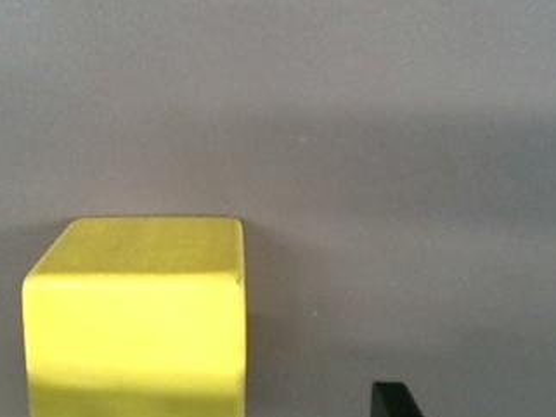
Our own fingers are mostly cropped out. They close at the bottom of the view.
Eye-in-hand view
Determine whether the small yellow block located at (x=134, y=300) is within 47 mm of the end-effector fingertips. -> yes
